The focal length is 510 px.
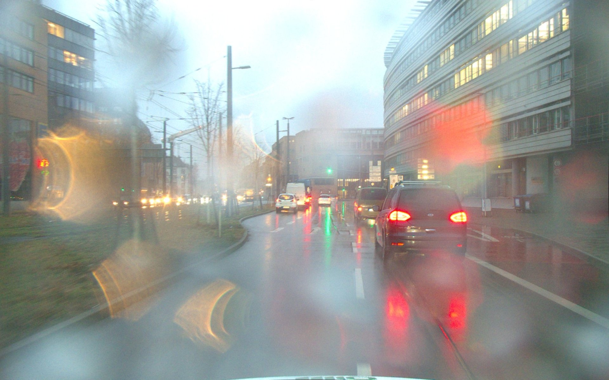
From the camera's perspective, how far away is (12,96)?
59.6 meters

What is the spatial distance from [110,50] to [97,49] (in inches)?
25.2

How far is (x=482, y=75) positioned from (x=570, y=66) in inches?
728

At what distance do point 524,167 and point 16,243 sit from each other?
128 feet

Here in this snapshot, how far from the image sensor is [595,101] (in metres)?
36.0

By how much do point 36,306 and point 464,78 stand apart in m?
53.3

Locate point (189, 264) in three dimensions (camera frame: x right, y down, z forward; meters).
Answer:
(-2.22, 1.39, 9.53)

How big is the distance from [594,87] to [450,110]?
801 inches

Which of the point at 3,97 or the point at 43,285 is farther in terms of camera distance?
the point at 3,97

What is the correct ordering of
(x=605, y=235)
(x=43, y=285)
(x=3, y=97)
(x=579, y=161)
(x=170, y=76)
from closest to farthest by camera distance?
(x=43, y=285), (x=170, y=76), (x=605, y=235), (x=579, y=161), (x=3, y=97)

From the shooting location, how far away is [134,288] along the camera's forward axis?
7.21 m

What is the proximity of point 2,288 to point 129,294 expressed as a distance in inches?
93.4

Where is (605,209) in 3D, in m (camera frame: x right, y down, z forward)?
(23.79, 1.70, 41.24)

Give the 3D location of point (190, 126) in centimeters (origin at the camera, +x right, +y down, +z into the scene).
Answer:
(-488, -238, 2108)

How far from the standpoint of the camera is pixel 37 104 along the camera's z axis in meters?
65.3

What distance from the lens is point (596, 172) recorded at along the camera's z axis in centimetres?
4157

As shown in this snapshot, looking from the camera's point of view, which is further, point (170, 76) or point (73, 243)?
point (73, 243)

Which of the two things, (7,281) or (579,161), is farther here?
(579,161)

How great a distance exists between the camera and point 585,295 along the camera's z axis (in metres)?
8.14

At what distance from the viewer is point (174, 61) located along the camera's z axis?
10666mm

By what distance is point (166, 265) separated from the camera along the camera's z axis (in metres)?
9.44

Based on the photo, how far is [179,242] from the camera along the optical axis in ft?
47.8

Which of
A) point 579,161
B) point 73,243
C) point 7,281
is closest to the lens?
point 7,281
